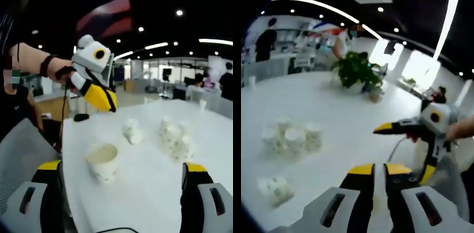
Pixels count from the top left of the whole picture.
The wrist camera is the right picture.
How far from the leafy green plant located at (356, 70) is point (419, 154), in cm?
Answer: Around 60.7 cm, point to point.
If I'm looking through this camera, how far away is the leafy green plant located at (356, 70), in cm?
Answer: 61.9 cm or so.
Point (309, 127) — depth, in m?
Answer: Approximately 0.276 m.
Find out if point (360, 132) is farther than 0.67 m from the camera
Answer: no
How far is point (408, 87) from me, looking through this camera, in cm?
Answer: Its depth is about 282.2 cm.
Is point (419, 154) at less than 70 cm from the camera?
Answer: yes
